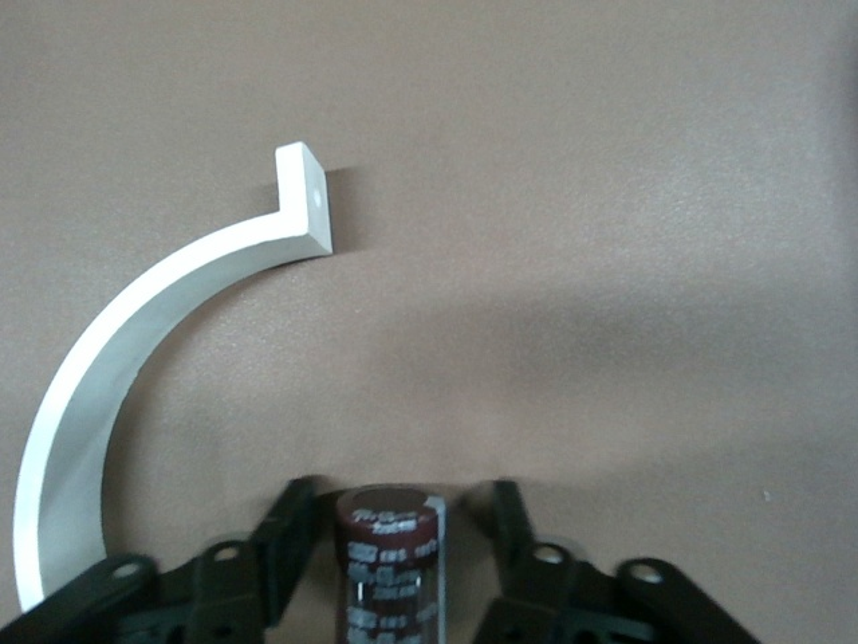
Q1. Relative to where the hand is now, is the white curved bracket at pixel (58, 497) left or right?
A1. Left.

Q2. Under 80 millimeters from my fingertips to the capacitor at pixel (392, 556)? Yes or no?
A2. Yes.

